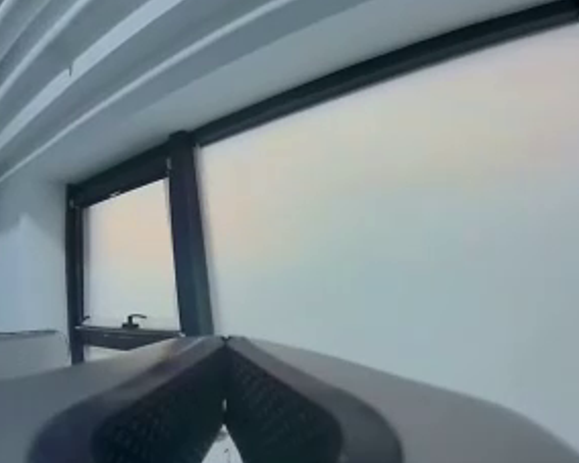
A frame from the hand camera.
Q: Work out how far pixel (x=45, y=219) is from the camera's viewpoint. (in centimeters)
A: 137.8 cm
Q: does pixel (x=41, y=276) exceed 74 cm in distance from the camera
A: Yes
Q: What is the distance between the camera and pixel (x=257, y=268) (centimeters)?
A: 112.2 cm
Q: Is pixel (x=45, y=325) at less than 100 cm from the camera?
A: No
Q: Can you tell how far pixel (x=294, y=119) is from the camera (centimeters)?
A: 109.5 cm
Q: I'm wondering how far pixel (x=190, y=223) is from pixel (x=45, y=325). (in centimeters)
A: 104.6 cm
